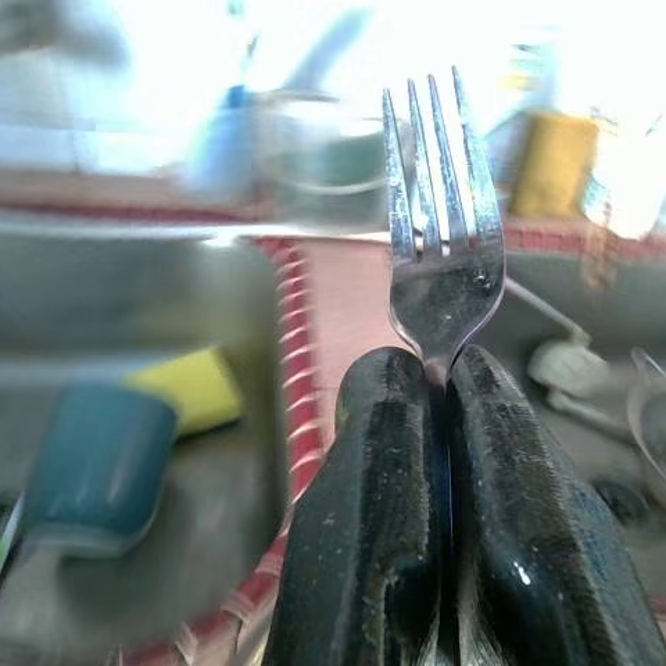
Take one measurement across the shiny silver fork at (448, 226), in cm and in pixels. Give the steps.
Real size ≈ 2.4 cm
Opposite edges: (390, 229), (501, 225)
Apparent size = √((501 - 390)² + (229 - 225)²) = 111 px
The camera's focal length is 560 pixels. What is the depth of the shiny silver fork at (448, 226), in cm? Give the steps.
Distance = focal length × real size / apparent size = 560 × 2.4 / 111 = 12.1 cm
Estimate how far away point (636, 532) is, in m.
0.46
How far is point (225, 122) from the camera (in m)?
0.41
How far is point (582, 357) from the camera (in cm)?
55.3
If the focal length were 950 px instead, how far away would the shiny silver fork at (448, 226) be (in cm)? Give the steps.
Distance = focal length × real size / apparent size = 950 × 2.4 / 111 = 20.5 cm
